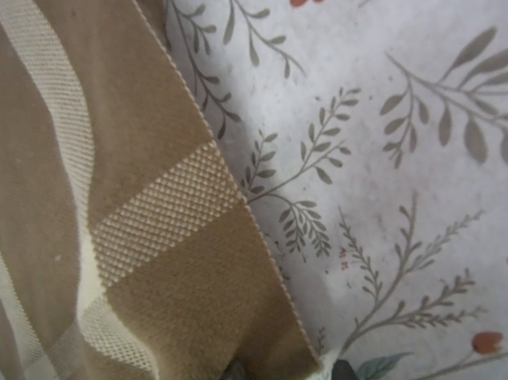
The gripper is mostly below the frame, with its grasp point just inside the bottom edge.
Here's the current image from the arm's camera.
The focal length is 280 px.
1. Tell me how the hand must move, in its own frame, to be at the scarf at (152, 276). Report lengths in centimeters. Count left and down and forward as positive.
+5.1, -2.5, +1.9
